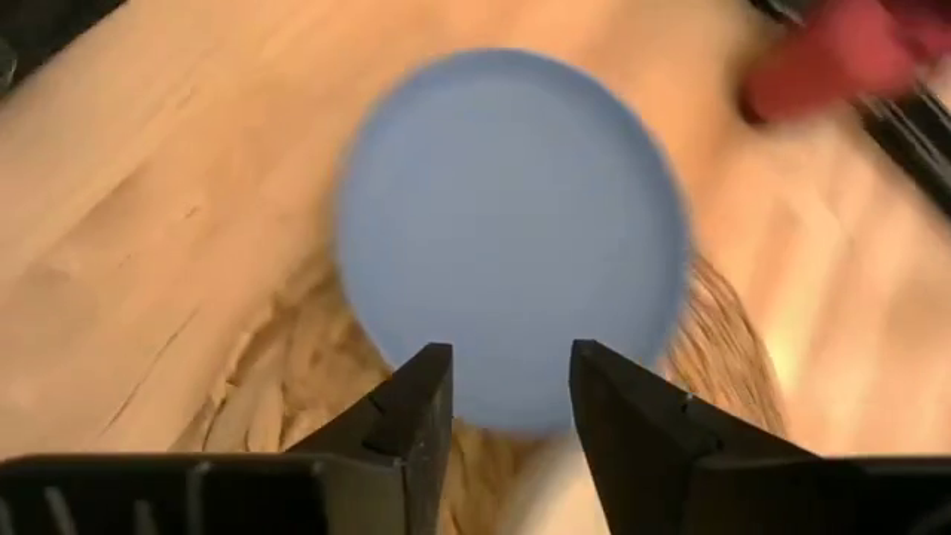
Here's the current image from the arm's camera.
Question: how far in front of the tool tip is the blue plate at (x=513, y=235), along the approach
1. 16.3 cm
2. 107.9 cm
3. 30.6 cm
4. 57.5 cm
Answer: 1

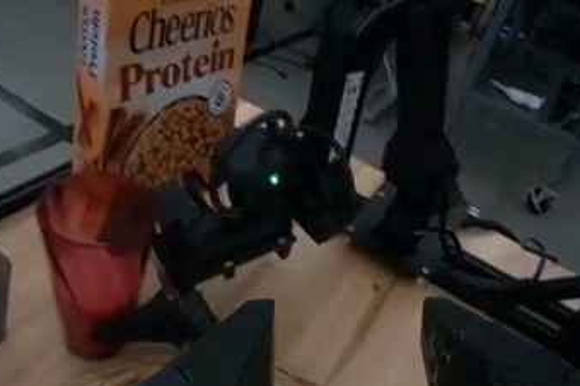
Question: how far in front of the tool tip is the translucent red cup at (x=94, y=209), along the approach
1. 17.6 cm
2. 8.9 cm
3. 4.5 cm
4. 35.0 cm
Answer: 4

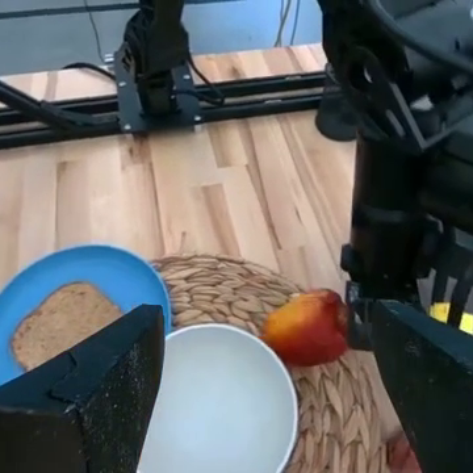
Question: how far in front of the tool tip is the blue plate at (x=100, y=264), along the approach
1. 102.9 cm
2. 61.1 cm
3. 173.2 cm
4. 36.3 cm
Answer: 4

